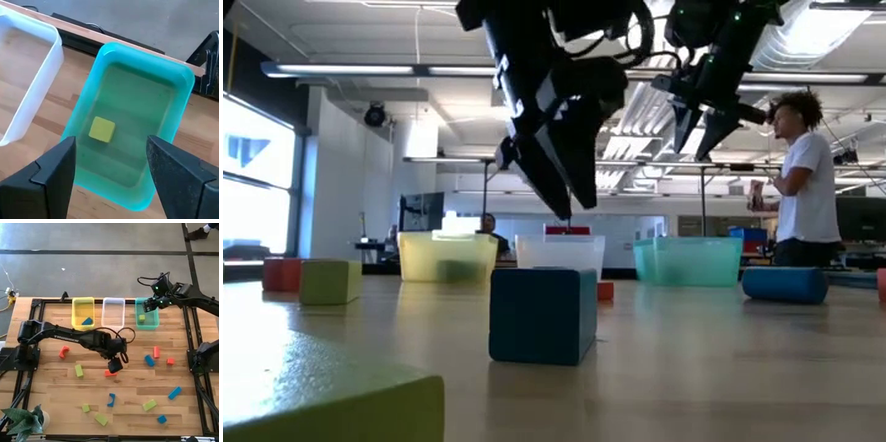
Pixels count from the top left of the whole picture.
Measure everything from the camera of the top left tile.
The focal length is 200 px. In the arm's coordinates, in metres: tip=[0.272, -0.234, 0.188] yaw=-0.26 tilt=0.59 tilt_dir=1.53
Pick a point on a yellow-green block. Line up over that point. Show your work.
Yellow-green block: pixel (102, 129)
Spot straight below the gripper: (120, 149)
Gap right in the image ≈ -0.025 m
Gap up in the image ≈ 0.028 m
Image right, in the arm's axes = (cos(yaw), sin(yaw)) = (cos(-0.26), sin(-0.26)) = (0.966, -0.257)
Image up, in the arm's axes = (-sin(yaw), cos(yaw)) = (0.257, 0.966)
Move = gap right × image right + gap up × image up = -0.025 × (0.966, -0.257) + 0.028 × (0.257, 0.966) = (-0.017, 0.033) m
New position = tip + move = (0.272, -0.234) + (-0.017, 0.033) = (0.255, -0.201) m
Distance to move = √((-0.017)² + 0.033²) = 0.037 m
Lined up already (within 0.02 m)? 0.037 ≥ 0.02, so no
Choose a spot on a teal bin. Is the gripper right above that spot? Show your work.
Teal bin: pixel (173, 79)
Spot straight below the gripper: (120, 149)
Gap right in the image ≈ 0.079 m
Gap up in the image ≈ 0.102 m
Image right, in the arm's axes = (cos(yaw), sin(yaw)) = (cos(-0.26), sin(-0.26)) = (0.966, -0.257)
Image up, in the arm's axes = (-sin(yaw), cos(yaw)) = (0.257, 0.966)
Move = gap right × image right + gap up × image up = 0.079 × (0.966, -0.257) + 0.102 × (0.257, 0.966) = (0.103, 0.078) m
New position = tip + move = (0.272, -0.234) + (0.103, 0.078) = (0.375, -0.156) m
Distance to move = √(0.103² + 0.078²) = 0.129 m
Lined up (within 0.02 m)? 0.129 ≥ 0.02, so no
